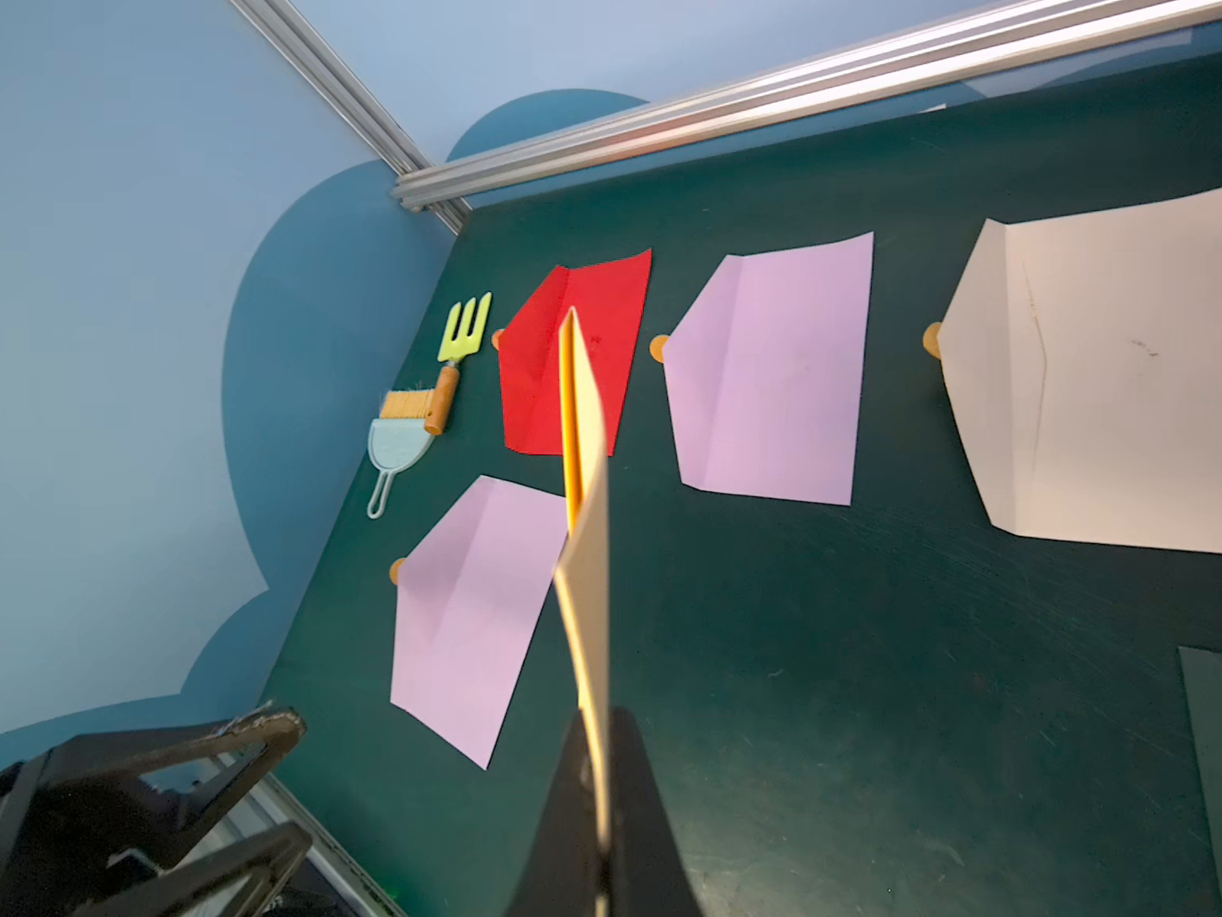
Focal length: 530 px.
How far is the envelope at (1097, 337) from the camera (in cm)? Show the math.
Actual span ≈ 22.0 cm
Edge pixels: (1072, 215), (1142, 546)
Span in the image = √((1142 - 1072)² + (546 - 215)²) = 338 px
Distance from the camera = focal length · actual span / span in the image = 530 · 22.0 / 338 = 34.5 cm
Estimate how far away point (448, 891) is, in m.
0.417
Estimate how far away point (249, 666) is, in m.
0.650
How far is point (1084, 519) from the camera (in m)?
0.309
